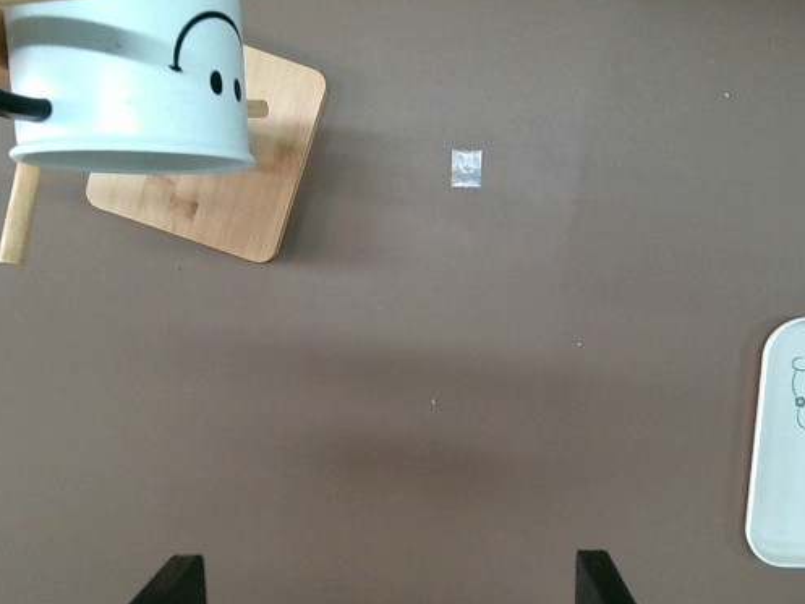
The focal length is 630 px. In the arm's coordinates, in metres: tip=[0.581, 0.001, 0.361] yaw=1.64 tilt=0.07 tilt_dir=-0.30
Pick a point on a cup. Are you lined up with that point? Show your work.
Cup: at (132, 55)
Where the gripper would land: (432, 338)
Gap right in the picture ≈ -0.098 m
Gap up in the picture ≈ 0.153 m
Picture right, in the arm's axes = (cos(yaw), sin(yaw)) = (cos(1.64), sin(1.64)) = (-0.069, 0.998)
Picture up, in the arm's axes = (-sin(yaw), cos(yaw)) = (-0.998, -0.069)
Move = gap right · picture right + gap up · picture up = -0.098 · (-0.069, 0.998) + 0.153 · (-0.998, -0.069) = (-0.146, -0.108) m
Target = tip + move = (0.581, 0.001) + (-0.146, -0.108) = (0.435, -0.107) m
Length of the move = √((-0.146)² + (-0.108)²) = 0.182 m
Lined up (within 0.02 m)? 0.182 ≥ 0.02, so no
